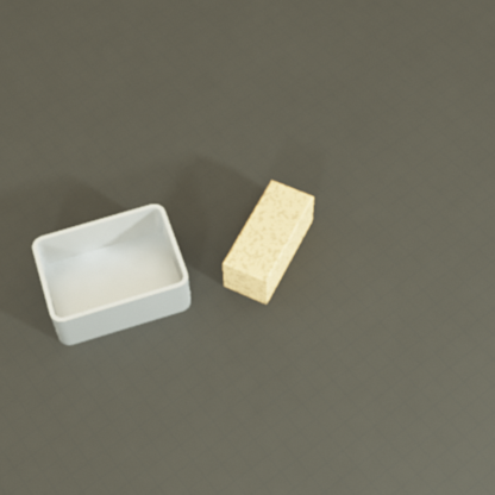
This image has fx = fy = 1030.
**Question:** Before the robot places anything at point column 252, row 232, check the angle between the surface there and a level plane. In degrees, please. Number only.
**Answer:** 0

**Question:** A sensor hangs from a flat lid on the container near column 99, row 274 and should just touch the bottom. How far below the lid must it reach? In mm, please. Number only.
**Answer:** 23

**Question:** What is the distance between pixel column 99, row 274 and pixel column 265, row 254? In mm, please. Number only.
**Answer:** 86

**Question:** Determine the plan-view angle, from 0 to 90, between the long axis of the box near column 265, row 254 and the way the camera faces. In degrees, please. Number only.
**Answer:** 27

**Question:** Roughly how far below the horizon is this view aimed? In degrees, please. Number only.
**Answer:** 59

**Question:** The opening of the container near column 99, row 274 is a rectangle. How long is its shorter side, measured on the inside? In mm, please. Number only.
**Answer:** 45

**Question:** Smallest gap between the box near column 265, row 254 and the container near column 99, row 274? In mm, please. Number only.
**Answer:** 18

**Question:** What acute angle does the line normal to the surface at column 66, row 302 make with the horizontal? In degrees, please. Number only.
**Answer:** 90

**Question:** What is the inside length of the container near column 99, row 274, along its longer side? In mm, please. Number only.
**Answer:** 63

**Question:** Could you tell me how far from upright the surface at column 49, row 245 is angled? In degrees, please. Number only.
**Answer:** 0

